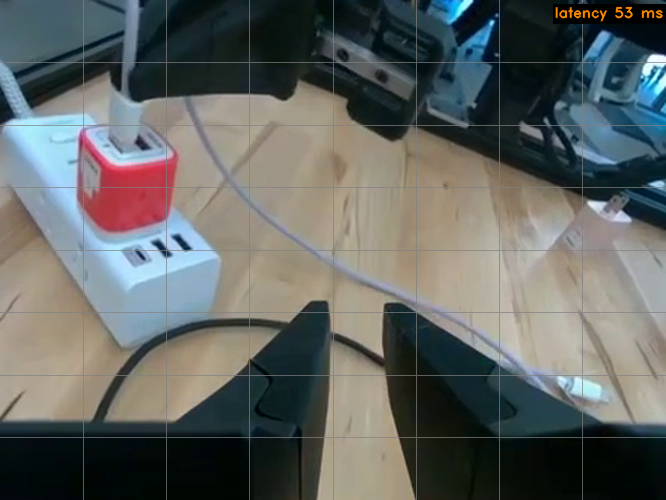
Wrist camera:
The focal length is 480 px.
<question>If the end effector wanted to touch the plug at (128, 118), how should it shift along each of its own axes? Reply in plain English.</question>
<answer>Measured from the fingertips in the gripper frame, the plug at (128, 118) lies 3.3 inches left, 1.5 inches up and 3.7 inches forward.</answer>
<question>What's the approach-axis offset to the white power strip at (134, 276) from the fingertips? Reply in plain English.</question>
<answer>The forward distance from the fingertips along the approach axis to the white power strip at (134, 276) is 3.2 inches.</answer>
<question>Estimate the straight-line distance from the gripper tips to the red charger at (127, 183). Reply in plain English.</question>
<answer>The distance from the fingertips to the red charger at (127, 183) is 4.9 inches.</answer>
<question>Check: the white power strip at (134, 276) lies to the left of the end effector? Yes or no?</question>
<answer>Yes.</answer>
